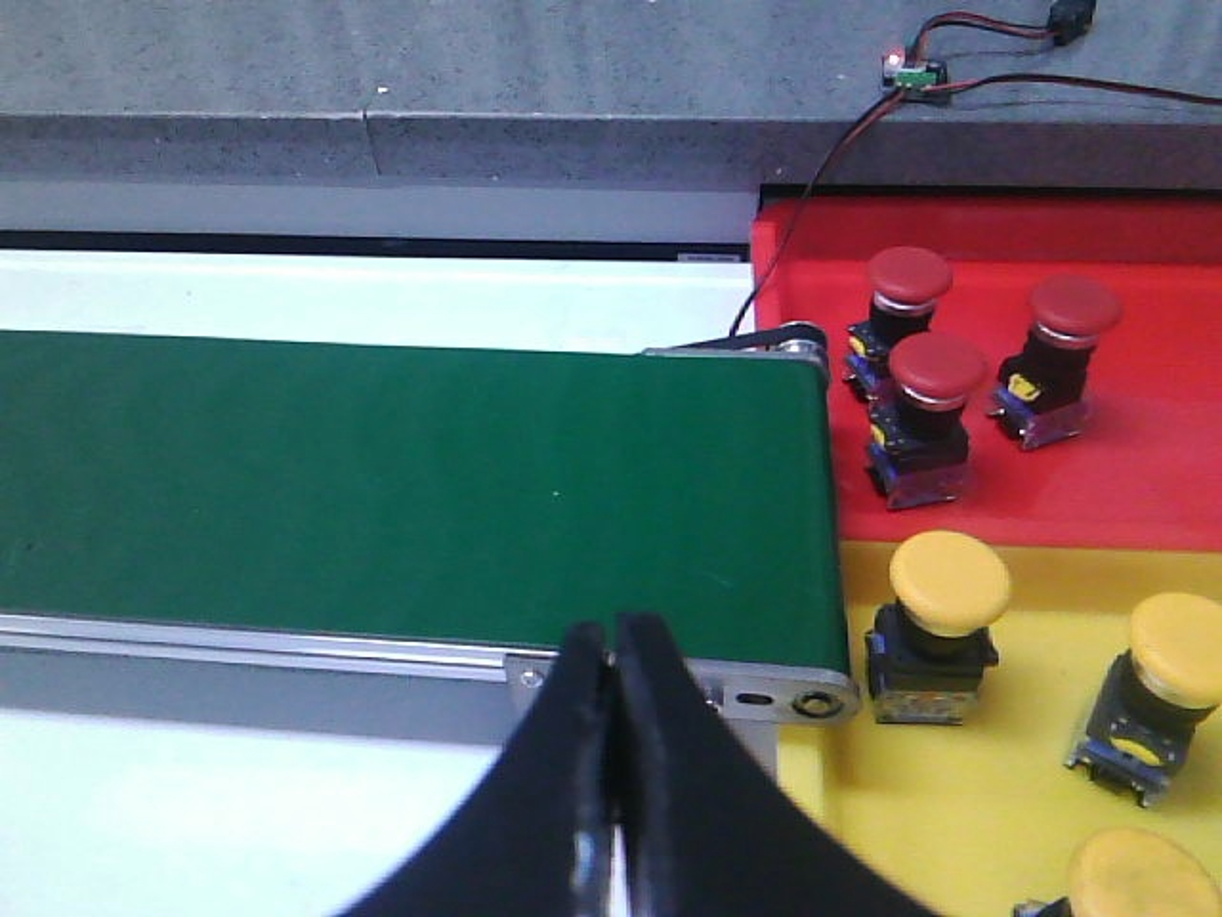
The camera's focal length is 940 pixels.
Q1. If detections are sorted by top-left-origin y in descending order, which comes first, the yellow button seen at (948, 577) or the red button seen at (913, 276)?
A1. The yellow button.

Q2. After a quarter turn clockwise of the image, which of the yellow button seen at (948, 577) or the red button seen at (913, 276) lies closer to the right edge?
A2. The red button.

